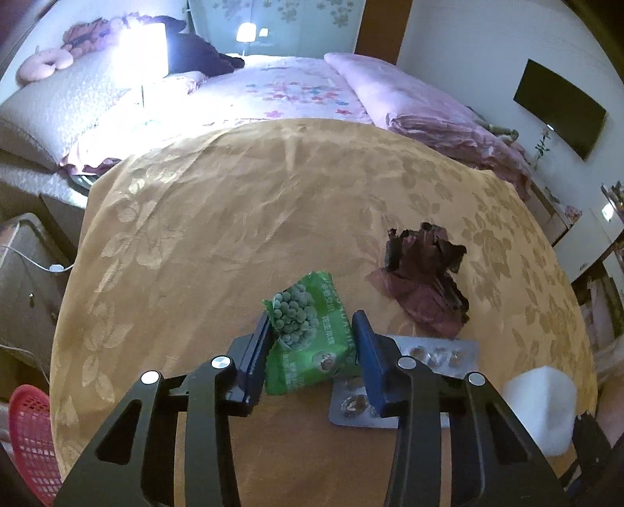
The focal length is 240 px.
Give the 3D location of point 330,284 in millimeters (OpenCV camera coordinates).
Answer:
(9, 12, 115)

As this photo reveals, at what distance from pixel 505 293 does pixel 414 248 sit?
0.421 feet

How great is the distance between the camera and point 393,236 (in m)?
0.147

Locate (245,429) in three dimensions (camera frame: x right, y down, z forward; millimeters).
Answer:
(-32, 82, 93)

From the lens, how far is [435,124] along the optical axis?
1.884 ft

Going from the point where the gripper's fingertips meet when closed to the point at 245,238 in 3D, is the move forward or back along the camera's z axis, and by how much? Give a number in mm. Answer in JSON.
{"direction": "forward", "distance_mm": 27}

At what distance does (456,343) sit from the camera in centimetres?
13.5

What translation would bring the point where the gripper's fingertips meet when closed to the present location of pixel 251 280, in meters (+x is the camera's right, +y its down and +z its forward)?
(-0.036, -0.023, 0.011)

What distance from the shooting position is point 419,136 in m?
0.586

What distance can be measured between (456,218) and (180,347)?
0.853 ft

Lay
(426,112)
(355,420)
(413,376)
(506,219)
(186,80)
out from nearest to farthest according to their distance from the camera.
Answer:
(413,376), (355,420), (506,219), (426,112), (186,80)

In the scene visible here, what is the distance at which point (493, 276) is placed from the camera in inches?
7.04

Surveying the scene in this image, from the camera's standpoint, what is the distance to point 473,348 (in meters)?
0.135

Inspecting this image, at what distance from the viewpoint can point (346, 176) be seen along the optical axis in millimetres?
218

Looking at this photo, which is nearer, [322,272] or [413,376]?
[413,376]

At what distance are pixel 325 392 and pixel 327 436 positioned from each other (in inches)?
0.95

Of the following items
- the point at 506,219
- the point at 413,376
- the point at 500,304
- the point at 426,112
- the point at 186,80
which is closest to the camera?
the point at 413,376

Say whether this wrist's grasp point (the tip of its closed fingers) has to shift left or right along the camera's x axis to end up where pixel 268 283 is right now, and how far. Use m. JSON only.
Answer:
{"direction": "left", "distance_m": 0.026}

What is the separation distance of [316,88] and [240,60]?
2.734ft

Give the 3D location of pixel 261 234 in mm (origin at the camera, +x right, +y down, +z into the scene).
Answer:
(-34, -18, 162)

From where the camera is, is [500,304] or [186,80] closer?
[500,304]

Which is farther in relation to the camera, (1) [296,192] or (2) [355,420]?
(1) [296,192]

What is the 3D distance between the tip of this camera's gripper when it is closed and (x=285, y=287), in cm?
2.7

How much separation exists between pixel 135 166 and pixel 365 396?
0.281m

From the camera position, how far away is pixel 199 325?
12.0cm

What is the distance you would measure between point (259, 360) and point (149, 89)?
1210mm

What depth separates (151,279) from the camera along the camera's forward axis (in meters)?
0.128
